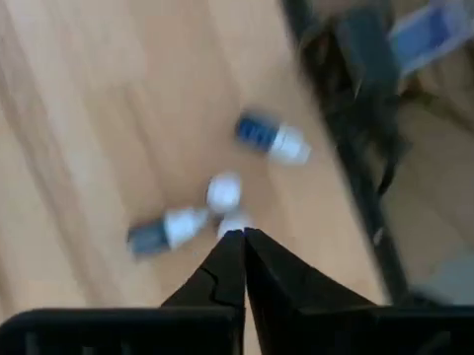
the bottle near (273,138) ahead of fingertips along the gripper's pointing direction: 9 centimeters
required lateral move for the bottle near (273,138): right
